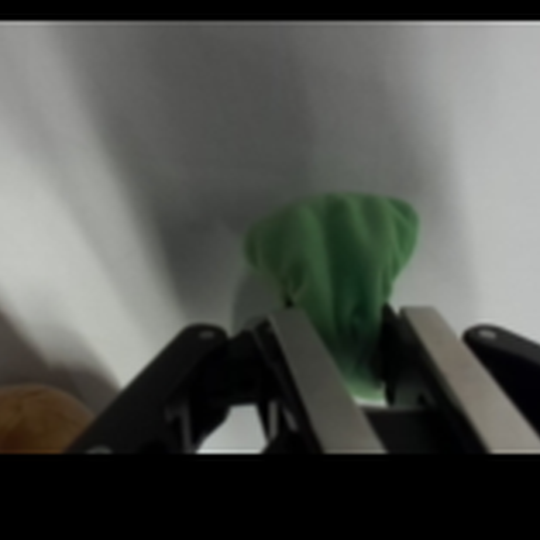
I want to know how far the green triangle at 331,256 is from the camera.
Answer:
133 mm
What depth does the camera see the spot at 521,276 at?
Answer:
203 mm
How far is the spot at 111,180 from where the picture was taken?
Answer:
165 mm
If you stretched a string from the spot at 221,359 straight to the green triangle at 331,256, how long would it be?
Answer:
48 mm
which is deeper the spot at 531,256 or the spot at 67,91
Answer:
The spot at 531,256
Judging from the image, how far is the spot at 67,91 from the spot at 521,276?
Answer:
214 mm
